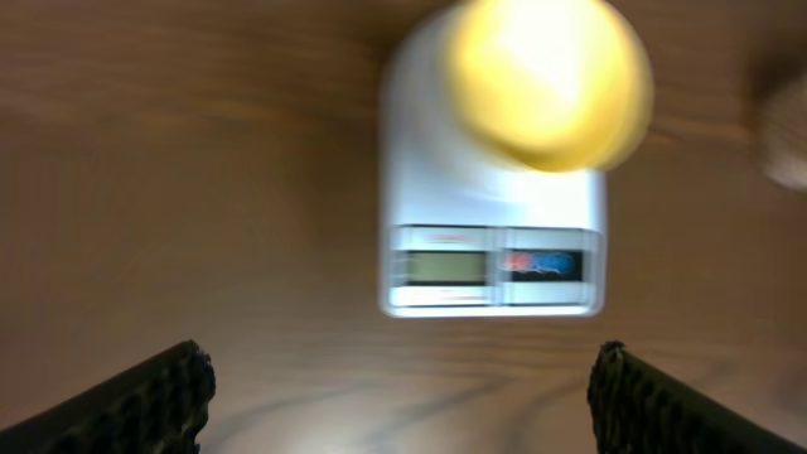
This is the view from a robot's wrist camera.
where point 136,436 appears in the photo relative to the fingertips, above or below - Below.
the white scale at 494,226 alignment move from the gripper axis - Right by 2.4in / down by 2.0in.
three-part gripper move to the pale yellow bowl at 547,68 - Right by 3.6in / up by 1.9in / forward by 8.5in.
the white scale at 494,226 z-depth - 11.1in.
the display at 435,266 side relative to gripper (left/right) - Right.
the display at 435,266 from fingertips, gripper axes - Right by 0.8in / down by 2.8in / forward by 6.5in.
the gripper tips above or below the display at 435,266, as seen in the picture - Below.
